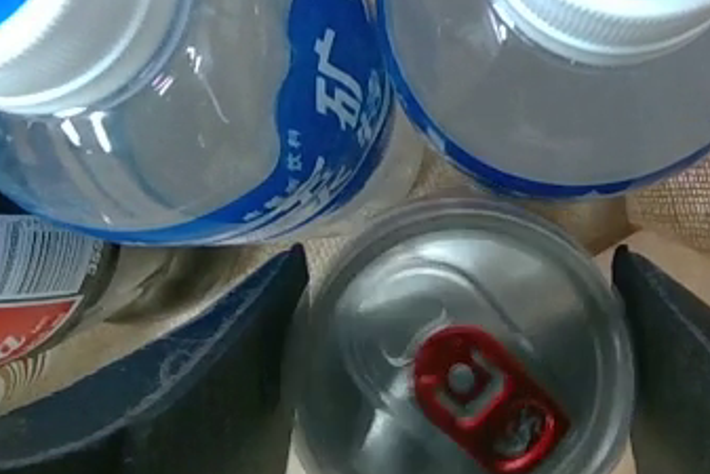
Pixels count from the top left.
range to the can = 132 mm
